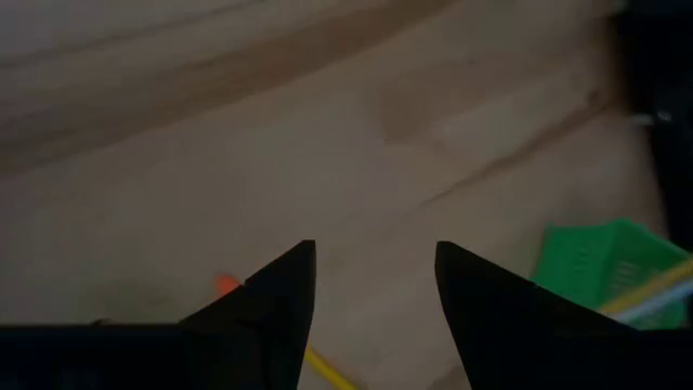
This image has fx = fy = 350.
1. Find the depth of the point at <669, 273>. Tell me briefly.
About 11 inches.
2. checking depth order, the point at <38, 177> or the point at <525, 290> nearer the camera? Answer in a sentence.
The closer one is the point at <525, 290>.
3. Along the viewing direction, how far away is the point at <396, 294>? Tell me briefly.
10 inches or so.
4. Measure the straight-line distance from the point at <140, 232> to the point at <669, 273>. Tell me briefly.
Approximately 16 inches.
